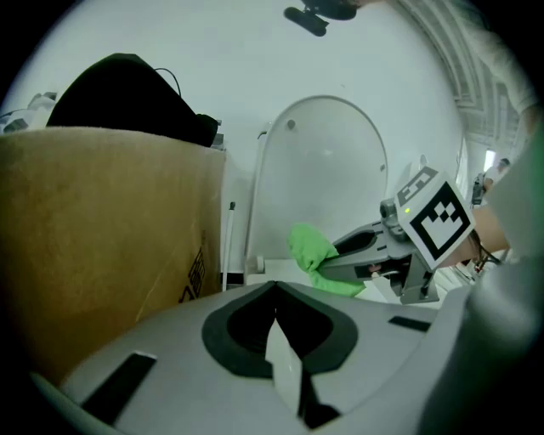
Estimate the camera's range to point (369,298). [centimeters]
around 24.6 centimeters

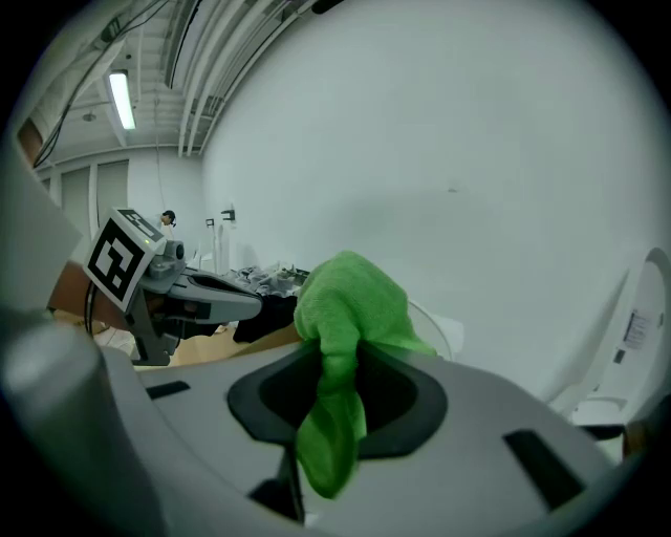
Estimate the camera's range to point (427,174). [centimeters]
around 37.1 centimeters

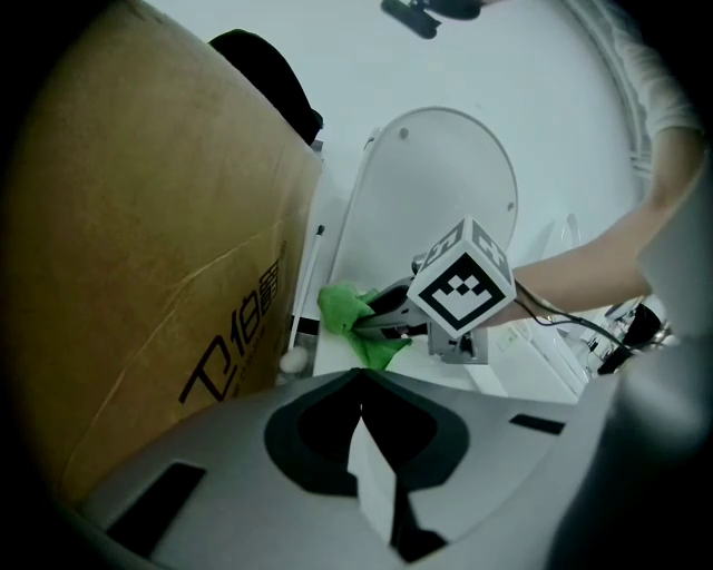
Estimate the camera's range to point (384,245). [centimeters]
around 28.5 centimeters

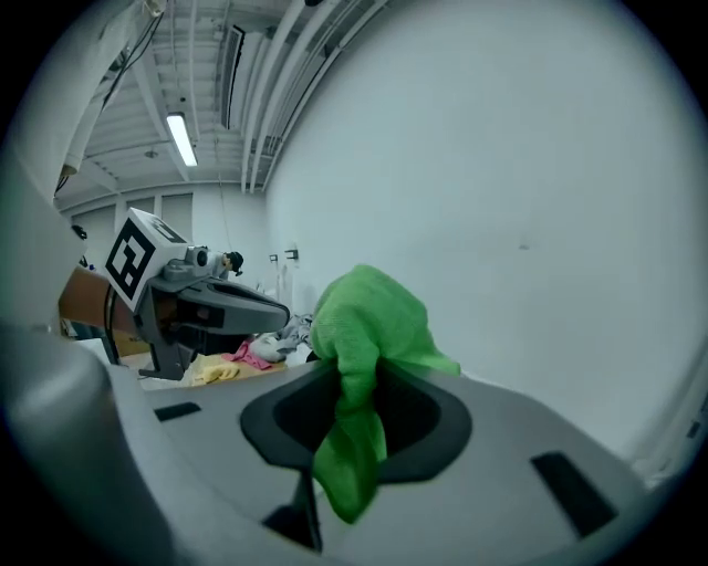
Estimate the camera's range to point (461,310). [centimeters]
around 44.6 centimeters

